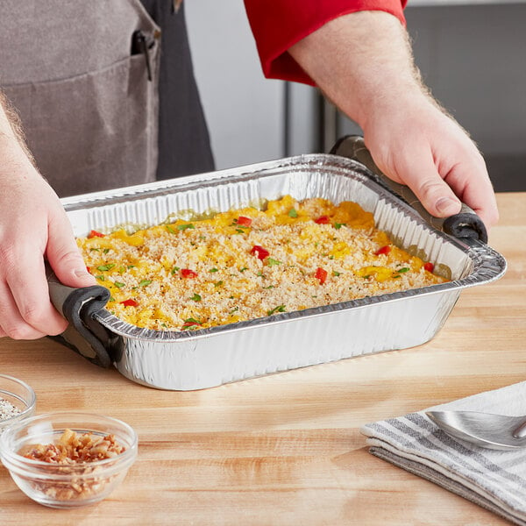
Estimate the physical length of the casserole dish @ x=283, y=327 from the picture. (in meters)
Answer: about 0.300 m
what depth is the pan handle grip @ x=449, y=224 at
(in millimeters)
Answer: about 986 mm
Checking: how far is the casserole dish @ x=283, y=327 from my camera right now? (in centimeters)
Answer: about 87.8 cm
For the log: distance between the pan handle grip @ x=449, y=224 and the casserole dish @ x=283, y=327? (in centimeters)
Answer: about 17.7 cm
